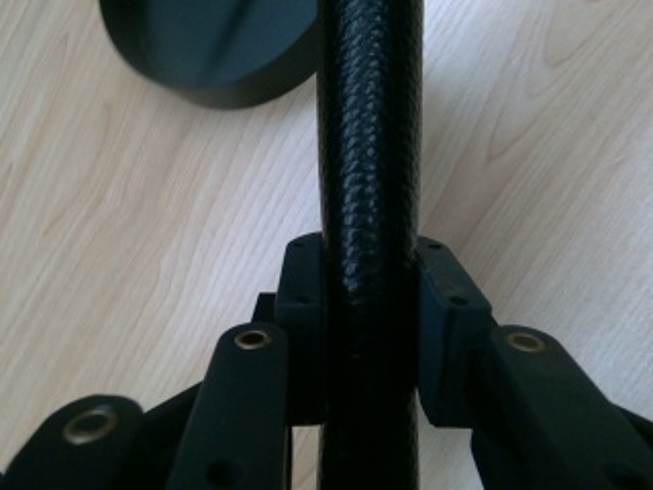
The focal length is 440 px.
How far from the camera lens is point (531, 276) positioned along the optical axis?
0.190 m

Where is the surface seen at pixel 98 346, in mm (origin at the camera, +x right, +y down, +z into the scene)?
(-140, 62, 270)

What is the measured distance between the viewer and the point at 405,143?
8.9 cm

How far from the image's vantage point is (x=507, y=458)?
62 mm

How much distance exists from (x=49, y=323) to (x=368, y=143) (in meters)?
0.282

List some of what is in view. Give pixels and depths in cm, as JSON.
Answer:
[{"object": "stiff black textured rod", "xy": [370, 154], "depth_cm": 8.8}]

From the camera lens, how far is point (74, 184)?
0.284 m

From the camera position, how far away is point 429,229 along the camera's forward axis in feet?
0.677

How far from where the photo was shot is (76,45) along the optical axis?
0.952 feet

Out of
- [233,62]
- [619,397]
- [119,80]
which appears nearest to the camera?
[619,397]

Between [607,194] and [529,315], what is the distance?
59 mm

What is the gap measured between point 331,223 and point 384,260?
13mm

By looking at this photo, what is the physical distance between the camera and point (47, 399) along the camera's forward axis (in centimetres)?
28.2

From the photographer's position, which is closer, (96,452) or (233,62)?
(96,452)

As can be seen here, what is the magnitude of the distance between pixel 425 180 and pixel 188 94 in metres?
0.130

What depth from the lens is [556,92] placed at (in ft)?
0.627

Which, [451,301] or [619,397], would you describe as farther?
[619,397]

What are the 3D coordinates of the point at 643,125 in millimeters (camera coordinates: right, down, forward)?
(128, -48, 180)
